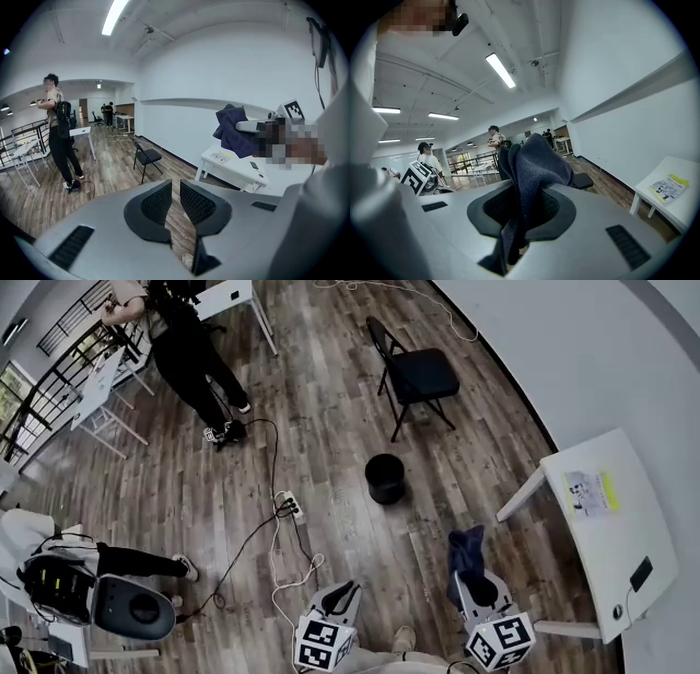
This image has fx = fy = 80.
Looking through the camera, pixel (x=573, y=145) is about 3.03m away.
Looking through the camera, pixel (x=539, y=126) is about 5.06m away.
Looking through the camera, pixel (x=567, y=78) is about 1.76m away.
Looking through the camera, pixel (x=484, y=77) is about 2.03m away.
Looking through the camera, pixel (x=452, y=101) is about 2.60m away.
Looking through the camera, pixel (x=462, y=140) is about 4.18m away.
